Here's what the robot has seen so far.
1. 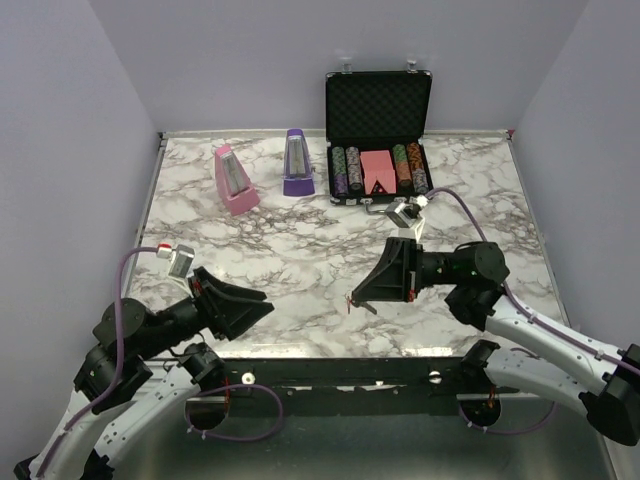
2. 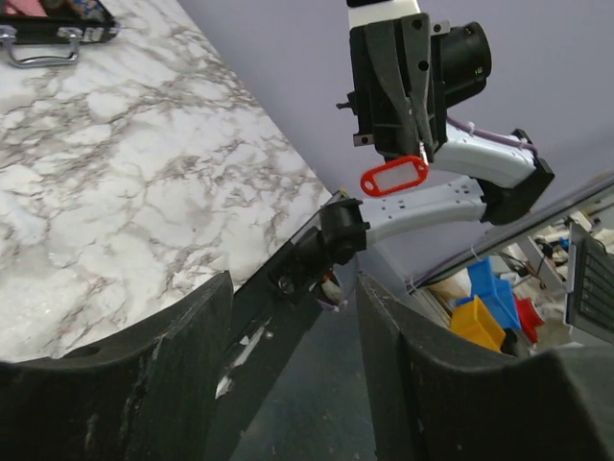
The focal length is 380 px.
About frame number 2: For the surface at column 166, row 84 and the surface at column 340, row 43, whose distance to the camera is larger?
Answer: The surface at column 340, row 43
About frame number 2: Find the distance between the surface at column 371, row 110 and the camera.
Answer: 31.1 centimetres
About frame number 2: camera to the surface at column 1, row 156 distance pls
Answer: 41.0 centimetres
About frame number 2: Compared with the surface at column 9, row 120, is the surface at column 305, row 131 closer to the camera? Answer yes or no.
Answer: No
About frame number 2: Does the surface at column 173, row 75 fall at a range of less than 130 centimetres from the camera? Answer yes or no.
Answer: Yes
